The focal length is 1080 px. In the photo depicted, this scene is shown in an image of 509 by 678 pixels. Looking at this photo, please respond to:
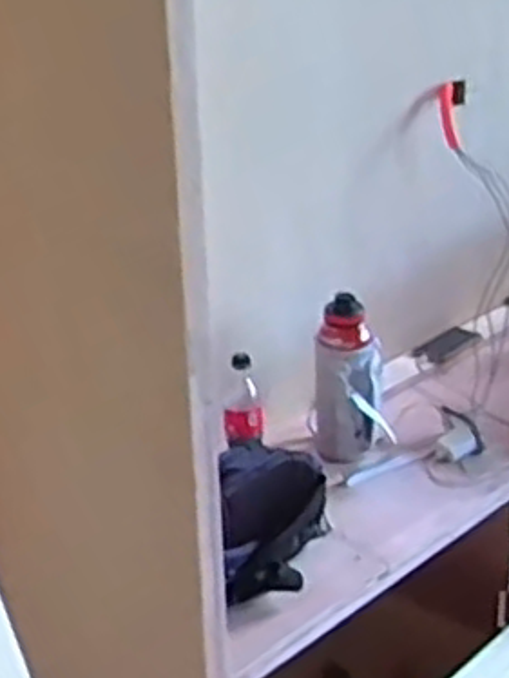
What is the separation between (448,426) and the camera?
178.5 centimetres

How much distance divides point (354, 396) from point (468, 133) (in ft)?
2.559

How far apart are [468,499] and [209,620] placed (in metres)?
0.524

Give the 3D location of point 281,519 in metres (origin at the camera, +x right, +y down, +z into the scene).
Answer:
(0.037, 0.242, 1.441)

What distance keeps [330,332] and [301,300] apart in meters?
0.291

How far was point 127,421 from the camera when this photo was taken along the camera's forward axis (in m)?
1.463

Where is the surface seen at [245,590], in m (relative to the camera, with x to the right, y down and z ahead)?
(-0.012, 0.332, 1.421)

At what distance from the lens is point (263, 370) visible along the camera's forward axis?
2050 mm

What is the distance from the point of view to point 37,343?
1445mm

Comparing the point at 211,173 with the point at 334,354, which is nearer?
the point at 334,354

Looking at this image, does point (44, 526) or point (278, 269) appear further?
point (278, 269)

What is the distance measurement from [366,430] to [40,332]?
21.66 inches

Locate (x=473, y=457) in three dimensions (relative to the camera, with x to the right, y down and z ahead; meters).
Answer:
(0.363, 0.196, 1.758)

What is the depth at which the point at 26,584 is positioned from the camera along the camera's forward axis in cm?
157.1

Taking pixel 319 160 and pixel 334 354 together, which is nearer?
pixel 334 354

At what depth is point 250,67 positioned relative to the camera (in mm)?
1925

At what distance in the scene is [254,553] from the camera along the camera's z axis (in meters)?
1.420

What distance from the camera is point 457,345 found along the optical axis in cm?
206.5

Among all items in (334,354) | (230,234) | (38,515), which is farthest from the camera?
(230,234)

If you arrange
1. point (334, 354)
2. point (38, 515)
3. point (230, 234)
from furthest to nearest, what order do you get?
1. point (230, 234)
2. point (334, 354)
3. point (38, 515)

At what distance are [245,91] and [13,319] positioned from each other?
715 mm

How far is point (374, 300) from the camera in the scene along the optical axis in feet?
6.897

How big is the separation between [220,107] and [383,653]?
3.341ft
